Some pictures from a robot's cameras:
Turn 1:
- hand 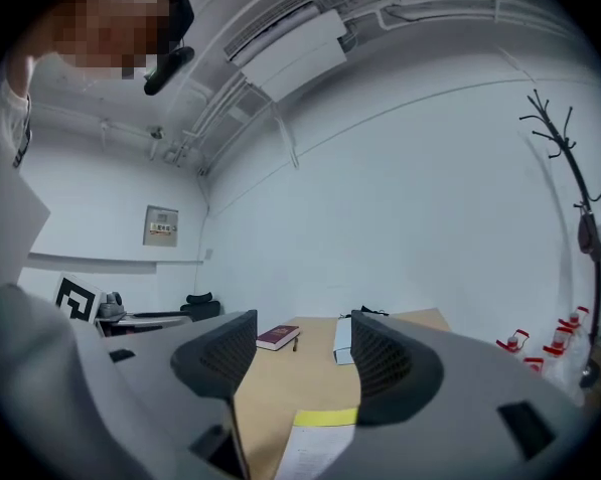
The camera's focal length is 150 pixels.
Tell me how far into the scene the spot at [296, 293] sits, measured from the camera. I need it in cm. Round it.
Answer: 117 centimetres.
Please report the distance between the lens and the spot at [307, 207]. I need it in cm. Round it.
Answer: 117 centimetres.
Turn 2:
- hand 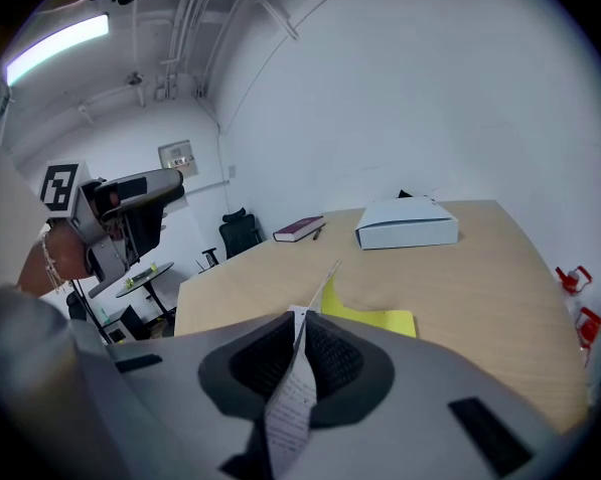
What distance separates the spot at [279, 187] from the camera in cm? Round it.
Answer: 137 centimetres.
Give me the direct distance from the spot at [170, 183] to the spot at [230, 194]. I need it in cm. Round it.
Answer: 215 centimetres.
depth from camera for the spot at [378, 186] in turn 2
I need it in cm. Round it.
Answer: 73 centimetres.
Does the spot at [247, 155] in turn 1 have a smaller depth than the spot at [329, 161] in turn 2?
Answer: No.
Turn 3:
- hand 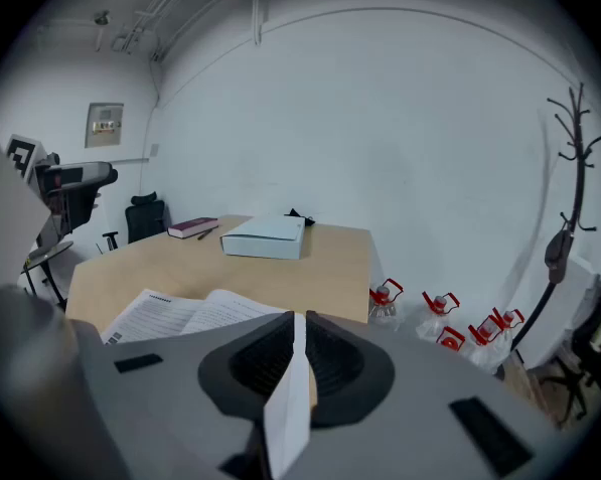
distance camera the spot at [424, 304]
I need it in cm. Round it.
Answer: 64 centimetres.
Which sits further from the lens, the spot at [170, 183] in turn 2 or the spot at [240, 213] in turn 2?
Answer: The spot at [240, 213] in turn 2.
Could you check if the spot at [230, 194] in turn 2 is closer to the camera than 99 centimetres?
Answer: No.
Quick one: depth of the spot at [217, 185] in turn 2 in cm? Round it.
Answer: 190 centimetres.
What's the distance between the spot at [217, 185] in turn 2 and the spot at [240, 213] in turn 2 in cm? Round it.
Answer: 53 centimetres.
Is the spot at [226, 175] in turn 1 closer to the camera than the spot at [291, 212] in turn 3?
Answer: No.
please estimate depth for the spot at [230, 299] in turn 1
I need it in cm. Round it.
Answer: 169 centimetres.
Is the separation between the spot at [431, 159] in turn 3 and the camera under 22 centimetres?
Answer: No.
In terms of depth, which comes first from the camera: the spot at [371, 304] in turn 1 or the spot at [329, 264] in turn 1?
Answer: The spot at [371, 304] in turn 1.
